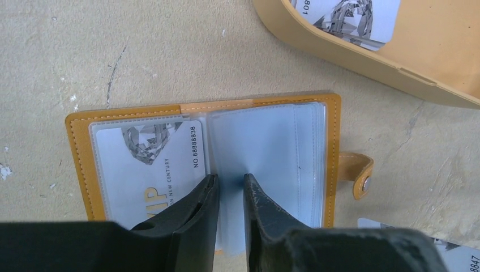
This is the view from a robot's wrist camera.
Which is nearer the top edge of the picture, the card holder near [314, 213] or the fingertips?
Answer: The fingertips.
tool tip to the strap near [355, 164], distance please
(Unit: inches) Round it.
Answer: About 3 inches.
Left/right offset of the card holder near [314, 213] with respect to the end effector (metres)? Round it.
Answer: 0.06 metres to the right.
